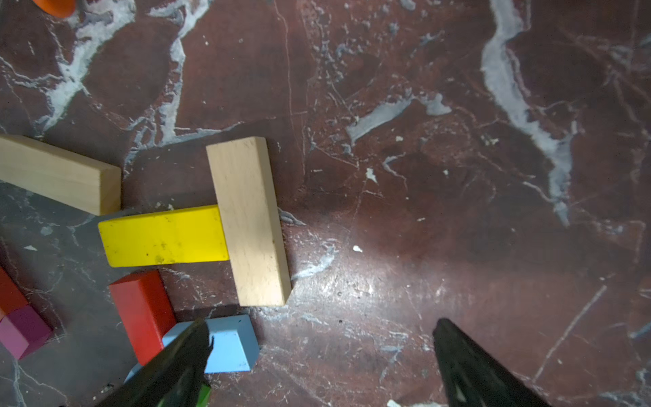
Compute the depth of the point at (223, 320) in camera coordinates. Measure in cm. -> It's 15.6 cm away.
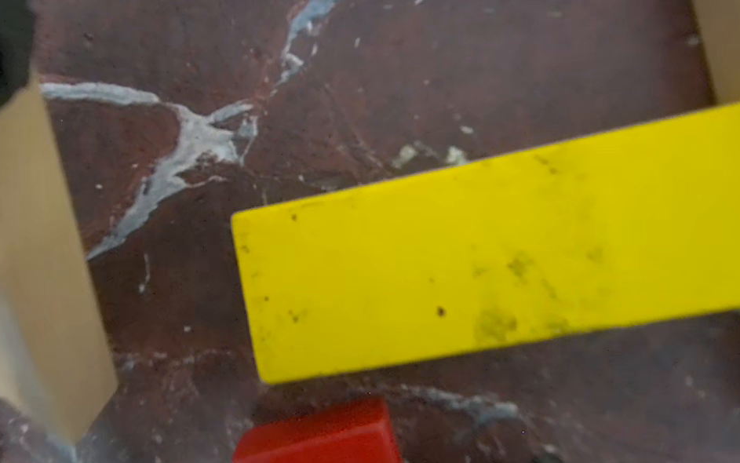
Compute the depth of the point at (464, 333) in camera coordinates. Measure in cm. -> It's 9.8 cm away.
